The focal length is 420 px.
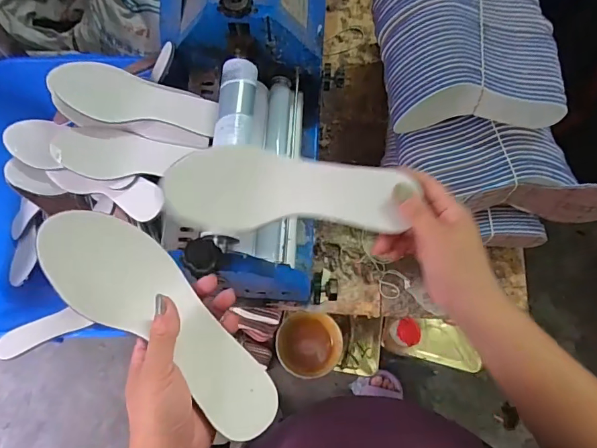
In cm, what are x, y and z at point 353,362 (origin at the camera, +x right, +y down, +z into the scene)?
(12.9, 32.7, 99.1)

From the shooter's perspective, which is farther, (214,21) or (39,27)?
(39,27)

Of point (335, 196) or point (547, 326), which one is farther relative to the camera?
point (547, 326)

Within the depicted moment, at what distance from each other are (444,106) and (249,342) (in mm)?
803

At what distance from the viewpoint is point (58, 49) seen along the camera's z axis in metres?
1.234

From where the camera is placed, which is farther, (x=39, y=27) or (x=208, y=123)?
(x=39, y=27)

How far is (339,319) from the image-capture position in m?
0.953

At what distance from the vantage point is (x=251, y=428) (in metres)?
0.322

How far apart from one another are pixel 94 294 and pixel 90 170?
0.307 meters

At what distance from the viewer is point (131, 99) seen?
0.593 meters

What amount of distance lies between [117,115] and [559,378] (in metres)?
0.593

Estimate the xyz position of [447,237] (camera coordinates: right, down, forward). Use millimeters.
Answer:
(126, 11, 357)

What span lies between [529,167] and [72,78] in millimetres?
644

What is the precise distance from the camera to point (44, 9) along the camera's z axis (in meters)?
1.335

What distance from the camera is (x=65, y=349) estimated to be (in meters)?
1.345

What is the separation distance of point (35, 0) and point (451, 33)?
131.9cm

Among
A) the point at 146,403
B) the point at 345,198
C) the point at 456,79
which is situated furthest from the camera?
the point at 456,79

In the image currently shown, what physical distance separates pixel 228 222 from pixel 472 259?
22.5cm

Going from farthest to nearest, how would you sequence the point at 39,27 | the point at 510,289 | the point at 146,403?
the point at 39,27 > the point at 510,289 > the point at 146,403

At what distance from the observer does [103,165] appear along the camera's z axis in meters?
0.594

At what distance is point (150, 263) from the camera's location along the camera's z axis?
0.362 m

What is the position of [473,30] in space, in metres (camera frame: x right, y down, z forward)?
(0.246, -0.271, 0.595)

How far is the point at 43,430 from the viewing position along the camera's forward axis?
4.227 ft
